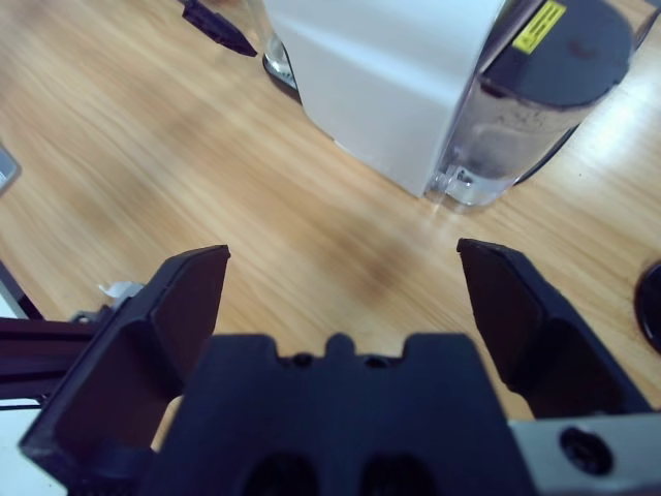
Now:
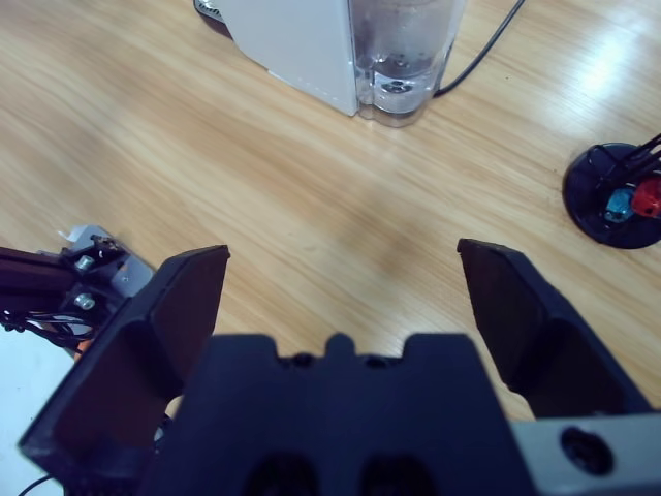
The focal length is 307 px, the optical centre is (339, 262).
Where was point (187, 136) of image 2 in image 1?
[245, 199]
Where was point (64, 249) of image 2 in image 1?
[104, 306]
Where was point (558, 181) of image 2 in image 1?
[629, 290]
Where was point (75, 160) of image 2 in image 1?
[124, 208]
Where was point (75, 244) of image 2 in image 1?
[117, 299]
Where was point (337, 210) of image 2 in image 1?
[398, 295]
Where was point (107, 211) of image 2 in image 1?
[154, 268]
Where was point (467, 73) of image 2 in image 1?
[539, 167]
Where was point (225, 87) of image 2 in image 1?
[289, 152]
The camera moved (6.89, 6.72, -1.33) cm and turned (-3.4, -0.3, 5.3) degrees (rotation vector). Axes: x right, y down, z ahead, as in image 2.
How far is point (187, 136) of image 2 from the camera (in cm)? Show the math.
In image 1: (245, 199)
Lens distortion: small
Without the rotation = (245, 199) rotated by (3.4, 0.3, -5.3) degrees = (239, 189)
Parallax in y = 189 - 136 = 53 px
Pixels from centre = 189 - 262 = -73 px
Depth = (focal length * move down - pixels from centre * move ahead) / parallax = (307 * 6.72 - (-73) * (-1.33)) / 53 = (2063.04 - 97.09) / 53 = 1965.95 / 53 = 37.1 cm
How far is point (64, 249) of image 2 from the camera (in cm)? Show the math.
In image 1: (104, 306)
Lens distortion: small
Without the rotation = (104, 306) rotated by (3.4, 0.3, -5.3) degrees = (113, 309)
Parallax in y = 309 - 249 = 60 px
Pixels from centre = 309 - 262 = 47 px
Depth = (focal length * move down - pixels from centre * move ahead) / parallax = (307 * 6.72 - 47 * (-1.33)) / 60 = (2063.04 - (-62.51)) / 60 = 2125.55 / 60 = 35.4 cm
